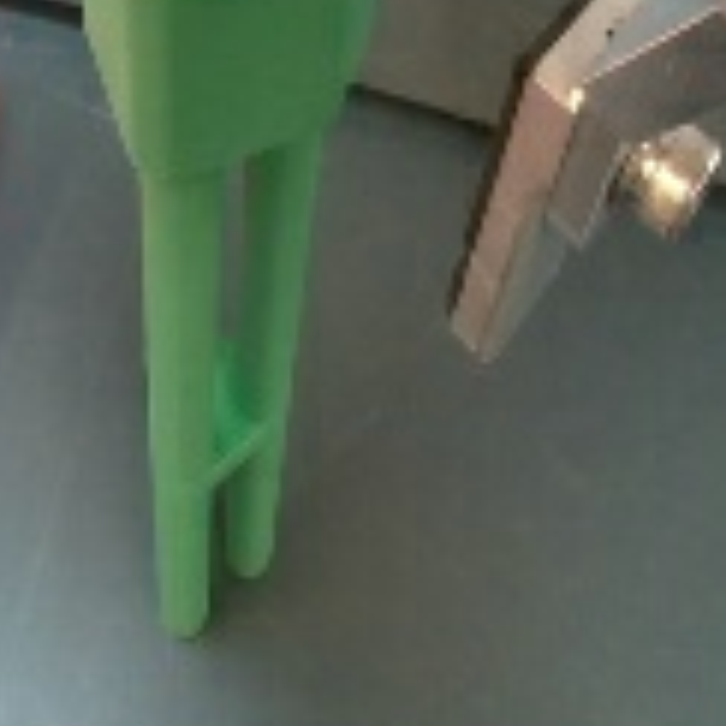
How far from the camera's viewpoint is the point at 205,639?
226 mm

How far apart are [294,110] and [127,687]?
0.424 ft

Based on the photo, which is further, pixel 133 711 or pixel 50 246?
pixel 50 246

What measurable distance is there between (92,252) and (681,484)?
0.17 metres

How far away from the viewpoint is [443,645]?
0.773 feet

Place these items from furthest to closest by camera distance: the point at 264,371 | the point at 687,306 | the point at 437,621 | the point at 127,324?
the point at 687,306
the point at 127,324
the point at 437,621
the point at 264,371

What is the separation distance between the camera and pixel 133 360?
0.843 feet

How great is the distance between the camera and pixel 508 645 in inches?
9.39

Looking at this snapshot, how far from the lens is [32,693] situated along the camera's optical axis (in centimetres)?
21.4

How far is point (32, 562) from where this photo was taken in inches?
8.93

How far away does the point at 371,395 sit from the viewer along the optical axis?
10.40 inches

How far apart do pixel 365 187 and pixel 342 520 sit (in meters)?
0.09

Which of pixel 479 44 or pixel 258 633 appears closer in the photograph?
pixel 258 633

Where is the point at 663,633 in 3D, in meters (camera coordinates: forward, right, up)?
(0.247, 0.072, -0.049)

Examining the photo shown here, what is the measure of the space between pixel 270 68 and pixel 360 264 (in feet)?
0.53

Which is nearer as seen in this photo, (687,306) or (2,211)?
(2,211)

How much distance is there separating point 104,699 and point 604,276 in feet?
0.57

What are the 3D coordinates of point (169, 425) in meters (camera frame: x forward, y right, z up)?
(0.173, -0.036, -0.009)

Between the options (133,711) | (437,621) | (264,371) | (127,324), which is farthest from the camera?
(127,324)

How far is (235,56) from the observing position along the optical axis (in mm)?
117

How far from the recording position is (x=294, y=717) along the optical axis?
0.22 meters

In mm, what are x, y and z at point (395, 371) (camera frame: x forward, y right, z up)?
(269, 8, -2)

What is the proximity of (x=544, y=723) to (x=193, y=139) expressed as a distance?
0.495 feet
